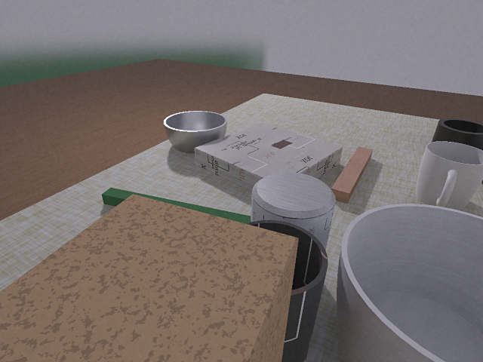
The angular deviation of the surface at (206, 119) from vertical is 9°.
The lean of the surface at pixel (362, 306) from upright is 1°.
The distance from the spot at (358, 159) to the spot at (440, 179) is 14.2 centimetres.
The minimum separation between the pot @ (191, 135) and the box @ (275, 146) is 1.1 centimetres.
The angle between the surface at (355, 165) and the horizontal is 0°.
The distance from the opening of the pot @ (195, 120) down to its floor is 4.9 centimetres.
